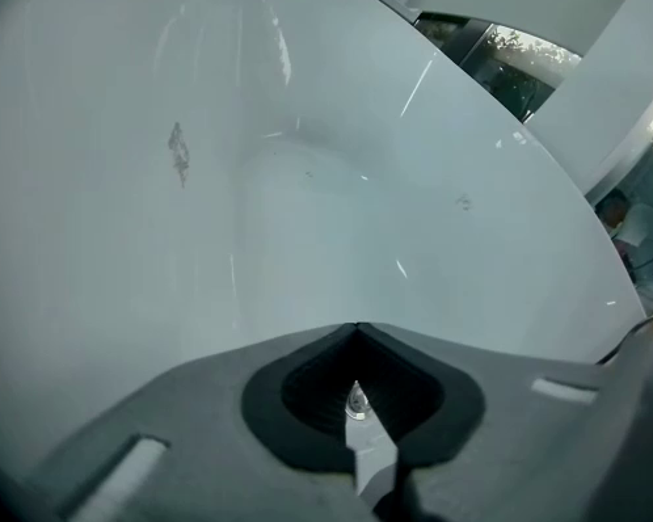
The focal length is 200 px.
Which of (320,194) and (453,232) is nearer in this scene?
(453,232)

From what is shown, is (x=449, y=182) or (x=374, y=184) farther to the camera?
(x=374, y=184)

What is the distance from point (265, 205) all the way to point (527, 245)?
556mm

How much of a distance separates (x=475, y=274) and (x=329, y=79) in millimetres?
677

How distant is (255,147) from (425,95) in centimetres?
51.3

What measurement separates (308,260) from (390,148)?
417 mm

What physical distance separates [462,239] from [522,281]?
6.07 inches

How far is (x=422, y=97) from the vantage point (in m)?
0.409

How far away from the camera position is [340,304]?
0.402 m

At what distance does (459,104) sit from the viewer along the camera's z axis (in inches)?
13.57

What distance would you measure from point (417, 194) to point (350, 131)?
31.4cm

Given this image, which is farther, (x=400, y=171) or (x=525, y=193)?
(x=400, y=171)

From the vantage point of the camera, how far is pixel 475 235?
348 millimetres

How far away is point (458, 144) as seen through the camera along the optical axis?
365mm

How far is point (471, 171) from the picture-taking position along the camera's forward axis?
1.138 ft

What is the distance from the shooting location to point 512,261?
28.5cm

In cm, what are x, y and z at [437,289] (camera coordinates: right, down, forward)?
(24.8, 7.1, 40.9)

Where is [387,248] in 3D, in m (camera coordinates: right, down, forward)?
(0.157, -0.030, 0.493)

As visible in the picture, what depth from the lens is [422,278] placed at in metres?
0.437

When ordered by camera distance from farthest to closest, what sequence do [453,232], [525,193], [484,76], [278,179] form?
[484,76] → [278,179] → [453,232] → [525,193]

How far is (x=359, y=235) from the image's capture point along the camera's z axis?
49.2 centimetres

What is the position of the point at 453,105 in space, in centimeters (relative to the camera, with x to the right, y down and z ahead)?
(32.7, -40.8, 35.8)

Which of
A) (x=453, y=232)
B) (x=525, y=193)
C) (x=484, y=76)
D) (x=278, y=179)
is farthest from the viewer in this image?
(x=484, y=76)
